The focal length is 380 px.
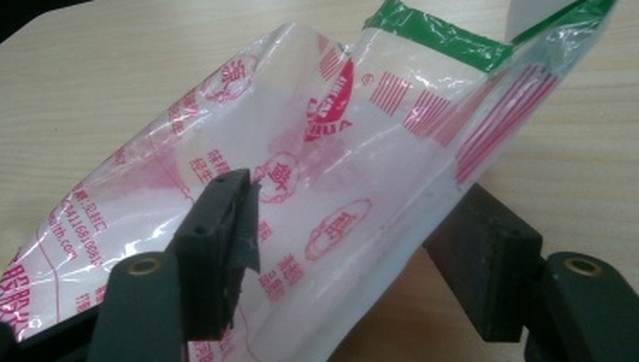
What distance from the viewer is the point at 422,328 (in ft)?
0.404

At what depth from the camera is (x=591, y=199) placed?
5.27 inches

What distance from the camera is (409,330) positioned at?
124 millimetres

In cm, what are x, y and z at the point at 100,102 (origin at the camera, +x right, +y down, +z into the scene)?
(-17.5, -6.3, 29.0)

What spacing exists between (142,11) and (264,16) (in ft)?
0.615

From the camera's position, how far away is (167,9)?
0.376m

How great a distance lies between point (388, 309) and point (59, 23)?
1.825 feet

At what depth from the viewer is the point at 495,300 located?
71 millimetres

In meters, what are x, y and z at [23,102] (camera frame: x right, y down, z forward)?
(-0.280, -0.074, 0.339)

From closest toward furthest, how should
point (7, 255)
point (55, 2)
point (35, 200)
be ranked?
point (7, 255)
point (35, 200)
point (55, 2)

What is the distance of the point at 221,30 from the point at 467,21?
193 millimetres

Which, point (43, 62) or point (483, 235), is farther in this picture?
point (43, 62)

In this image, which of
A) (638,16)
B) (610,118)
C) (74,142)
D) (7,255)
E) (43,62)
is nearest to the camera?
(610,118)

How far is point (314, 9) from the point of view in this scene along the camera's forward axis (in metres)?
0.281

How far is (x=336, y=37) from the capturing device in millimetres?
247

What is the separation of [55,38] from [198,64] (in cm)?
28.2

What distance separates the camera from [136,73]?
30.3 cm

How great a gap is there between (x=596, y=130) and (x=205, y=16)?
1.022 ft

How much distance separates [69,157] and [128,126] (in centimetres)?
4.6

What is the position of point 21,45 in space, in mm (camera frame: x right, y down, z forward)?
(-382, -174, 458)

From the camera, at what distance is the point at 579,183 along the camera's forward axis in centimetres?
13.9

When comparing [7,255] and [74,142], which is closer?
[7,255]

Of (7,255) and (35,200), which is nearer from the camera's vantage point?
(7,255)
